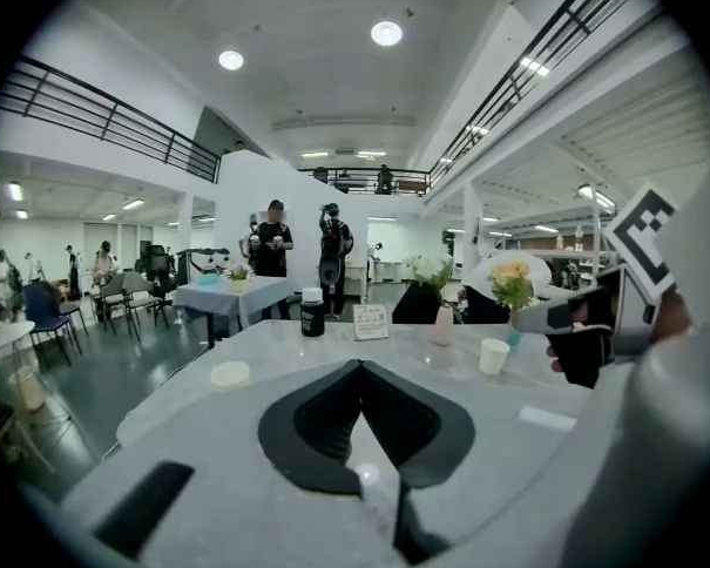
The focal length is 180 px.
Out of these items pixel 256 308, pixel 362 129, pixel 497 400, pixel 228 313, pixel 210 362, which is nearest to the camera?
pixel 497 400

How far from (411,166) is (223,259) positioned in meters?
6.604

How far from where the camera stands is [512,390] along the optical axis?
11.42 inches

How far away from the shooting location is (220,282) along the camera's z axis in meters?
1.290

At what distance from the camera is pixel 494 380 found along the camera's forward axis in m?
0.334

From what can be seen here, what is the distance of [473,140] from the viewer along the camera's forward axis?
2315 mm

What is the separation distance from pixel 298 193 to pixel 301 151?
382.1cm

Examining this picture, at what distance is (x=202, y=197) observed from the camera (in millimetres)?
3121

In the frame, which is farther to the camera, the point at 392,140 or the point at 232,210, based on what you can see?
the point at 392,140

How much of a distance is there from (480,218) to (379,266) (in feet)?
11.400

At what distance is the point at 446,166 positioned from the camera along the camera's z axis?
3563 millimetres

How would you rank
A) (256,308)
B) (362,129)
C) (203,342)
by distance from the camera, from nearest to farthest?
(256,308) → (203,342) → (362,129)

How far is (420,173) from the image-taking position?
4.592 m

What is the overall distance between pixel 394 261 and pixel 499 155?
163.76 inches

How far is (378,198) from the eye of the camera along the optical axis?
4780mm

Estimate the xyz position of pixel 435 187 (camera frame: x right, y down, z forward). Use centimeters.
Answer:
(201.2, -240.5, 380.6)

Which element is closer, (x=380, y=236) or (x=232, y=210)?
(x=232, y=210)

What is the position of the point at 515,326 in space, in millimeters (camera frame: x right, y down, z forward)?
(541, 154, 468)

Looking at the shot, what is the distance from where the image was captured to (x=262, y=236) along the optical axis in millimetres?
2030

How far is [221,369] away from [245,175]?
468.6 cm

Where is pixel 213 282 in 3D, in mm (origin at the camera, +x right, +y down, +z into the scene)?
(-1182, 0, 1265)

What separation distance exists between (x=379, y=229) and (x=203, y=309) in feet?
16.918

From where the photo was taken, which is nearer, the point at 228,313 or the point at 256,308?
the point at 228,313
